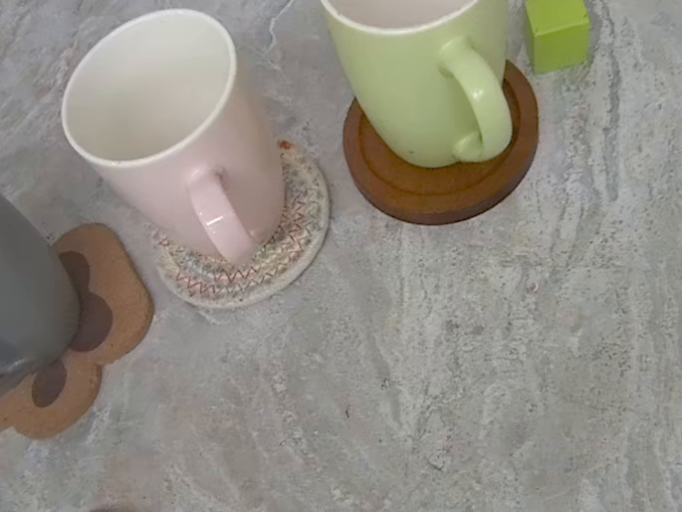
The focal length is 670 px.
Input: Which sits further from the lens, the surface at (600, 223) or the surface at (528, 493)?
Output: the surface at (600, 223)
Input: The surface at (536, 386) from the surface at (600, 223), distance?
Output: 8.7cm
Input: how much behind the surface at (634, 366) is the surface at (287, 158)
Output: 9.8cm
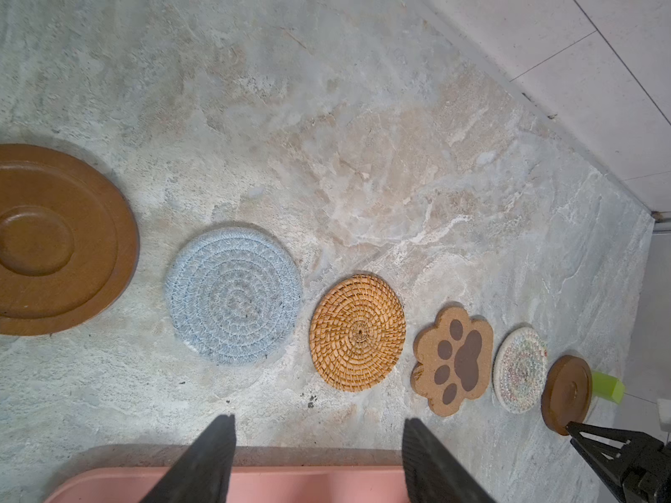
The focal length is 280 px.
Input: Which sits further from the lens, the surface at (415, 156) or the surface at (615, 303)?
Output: the surface at (615, 303)
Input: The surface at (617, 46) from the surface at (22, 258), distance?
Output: 55.4cm
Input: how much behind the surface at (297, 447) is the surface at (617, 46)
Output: 7.4cm
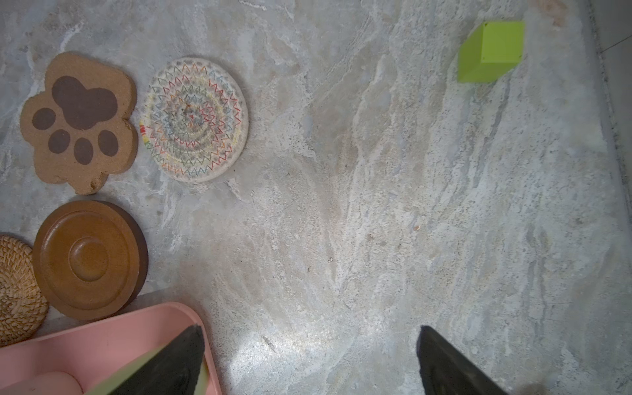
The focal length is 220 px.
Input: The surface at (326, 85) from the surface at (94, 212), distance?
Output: 25.4cm
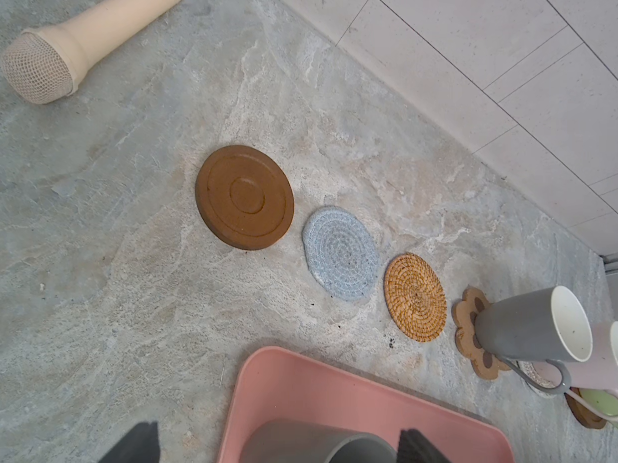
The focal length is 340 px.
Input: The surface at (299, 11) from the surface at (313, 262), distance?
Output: 38.1cm
